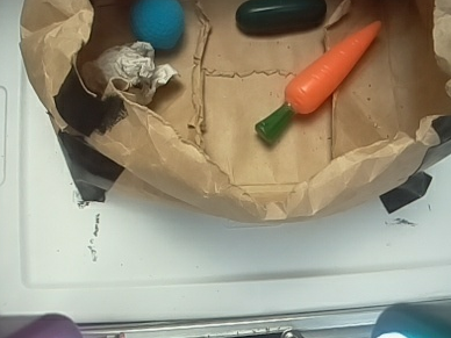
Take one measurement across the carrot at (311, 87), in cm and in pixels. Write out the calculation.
True size ≈ 12.1 cm
Edge pixels: (257, 133), (377, 33)
Size in pixels = √((377 - 257)² + (133 - 33)²) = 156 px
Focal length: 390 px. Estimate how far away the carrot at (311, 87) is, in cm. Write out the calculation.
Depth = focal length × true size / size in pixels = 390 × 12.1 / 156 = 30.2 cm
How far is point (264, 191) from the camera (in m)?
0.285
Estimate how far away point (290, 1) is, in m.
0.290
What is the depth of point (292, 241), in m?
0.302
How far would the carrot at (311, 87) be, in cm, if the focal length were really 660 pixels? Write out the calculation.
Depth = focal length × true size / size in pixels = 660 × 12.1 / 156 = 51.2 cm
